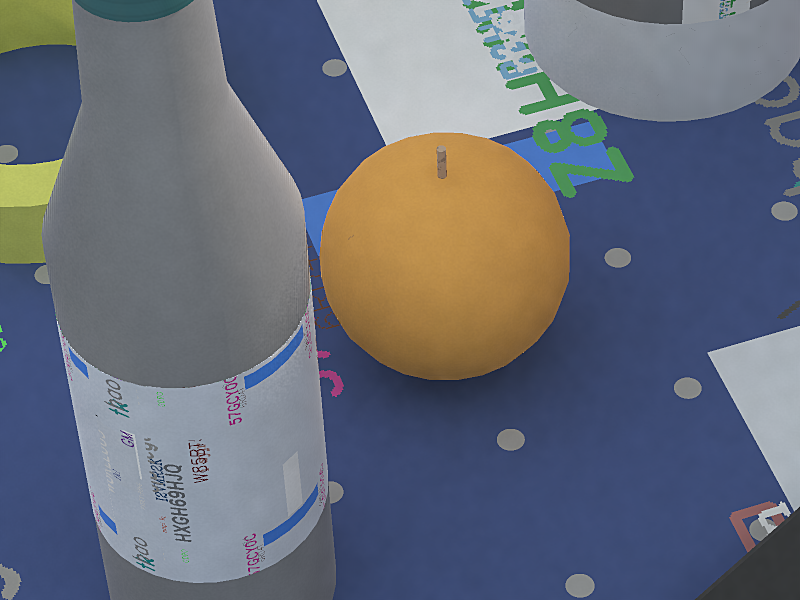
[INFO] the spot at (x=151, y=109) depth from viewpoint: 0.60 meters
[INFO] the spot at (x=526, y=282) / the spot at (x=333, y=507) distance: 0.08 meters
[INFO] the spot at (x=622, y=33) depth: 0.84 meters
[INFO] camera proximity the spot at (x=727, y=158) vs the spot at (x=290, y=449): the spot at (x=290, y=449)
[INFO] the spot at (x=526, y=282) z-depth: 0.76 meters
